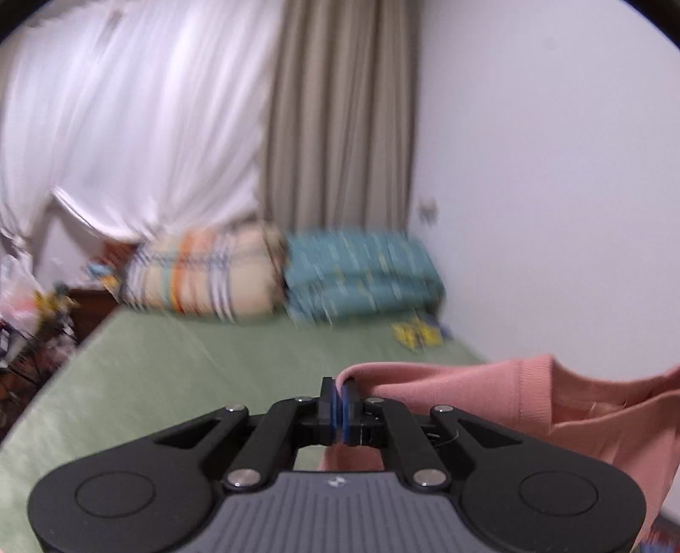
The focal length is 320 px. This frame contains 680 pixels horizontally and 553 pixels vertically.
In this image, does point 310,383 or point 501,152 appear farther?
point 501,152

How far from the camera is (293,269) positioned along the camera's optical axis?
4.616 feet

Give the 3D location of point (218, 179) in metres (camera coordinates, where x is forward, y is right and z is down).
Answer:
(1.470, -0.622, -0.684)

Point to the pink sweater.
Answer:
(531, 403)

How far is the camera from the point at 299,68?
1.348 m

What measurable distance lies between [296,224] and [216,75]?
100.6 centimetres

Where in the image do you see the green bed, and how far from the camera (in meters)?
(169,374), 0.752 meters

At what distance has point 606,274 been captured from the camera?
24.64 inches

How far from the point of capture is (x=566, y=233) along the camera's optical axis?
0.759m

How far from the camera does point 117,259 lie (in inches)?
59.61

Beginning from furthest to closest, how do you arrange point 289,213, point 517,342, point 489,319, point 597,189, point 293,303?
point 289,213
point 293,303
point 489,319
point 517,342
point 597,189

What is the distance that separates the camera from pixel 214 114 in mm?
1374

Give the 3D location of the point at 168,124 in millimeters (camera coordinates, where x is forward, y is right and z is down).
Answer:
(1319, -914, -1007)

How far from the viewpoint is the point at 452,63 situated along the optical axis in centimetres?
118.6

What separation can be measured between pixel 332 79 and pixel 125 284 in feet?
4.874

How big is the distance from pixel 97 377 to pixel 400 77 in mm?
2020

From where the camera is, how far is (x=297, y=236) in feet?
4.993

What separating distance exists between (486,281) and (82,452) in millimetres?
1360

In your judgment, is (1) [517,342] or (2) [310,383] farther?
(1) [517,342]
